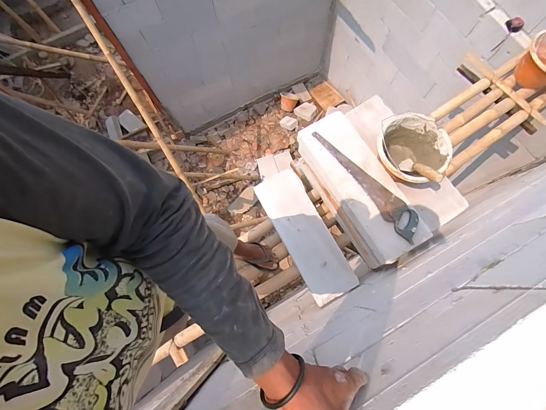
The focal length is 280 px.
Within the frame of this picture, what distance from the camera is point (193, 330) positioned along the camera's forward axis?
4.130 ft

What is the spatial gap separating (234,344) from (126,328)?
0.346ft

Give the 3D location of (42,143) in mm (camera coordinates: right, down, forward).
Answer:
(-145, -39, 179)

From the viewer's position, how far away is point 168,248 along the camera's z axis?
0.267 m

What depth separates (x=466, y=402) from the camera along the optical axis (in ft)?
0.956

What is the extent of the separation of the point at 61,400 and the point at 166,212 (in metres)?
0.162

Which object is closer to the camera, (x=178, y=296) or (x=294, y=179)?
(x=178, y=296)

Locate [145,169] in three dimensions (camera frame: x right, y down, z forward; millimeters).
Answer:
(-116, -32, 258)

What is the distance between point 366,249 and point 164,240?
103.4cm

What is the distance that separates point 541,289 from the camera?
1.150 feet

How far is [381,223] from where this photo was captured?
1.051m

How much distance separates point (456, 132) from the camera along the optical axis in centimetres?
154.0

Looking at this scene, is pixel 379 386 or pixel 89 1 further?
pixel 89 1

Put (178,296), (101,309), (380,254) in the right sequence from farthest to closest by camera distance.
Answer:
(380,254), (178,296), (101,309)

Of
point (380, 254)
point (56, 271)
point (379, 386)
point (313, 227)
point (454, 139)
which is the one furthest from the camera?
point (454, 139)

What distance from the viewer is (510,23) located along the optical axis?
181.9 cm

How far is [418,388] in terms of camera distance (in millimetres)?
301

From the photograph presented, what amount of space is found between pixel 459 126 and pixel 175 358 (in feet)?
6.097

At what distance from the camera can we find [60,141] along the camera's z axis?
0.189 meters

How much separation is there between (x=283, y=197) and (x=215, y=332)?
1.062 m

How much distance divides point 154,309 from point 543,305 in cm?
44.4

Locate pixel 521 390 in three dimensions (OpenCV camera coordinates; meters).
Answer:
(0.255, 0.191, 0.292)

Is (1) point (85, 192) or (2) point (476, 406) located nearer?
(1) point (85, 192)
